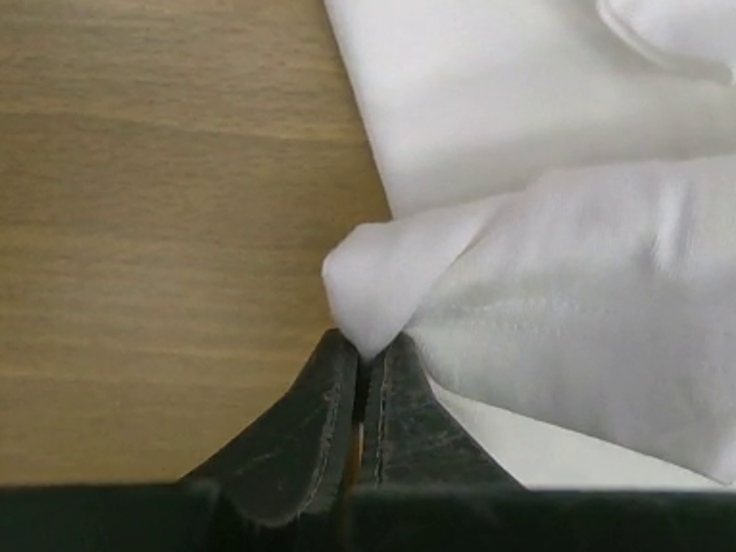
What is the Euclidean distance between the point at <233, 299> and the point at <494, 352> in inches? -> ~2.9 inches
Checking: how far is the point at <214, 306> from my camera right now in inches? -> ~7.4 inches
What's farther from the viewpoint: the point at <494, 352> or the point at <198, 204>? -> the point at <198, 204>
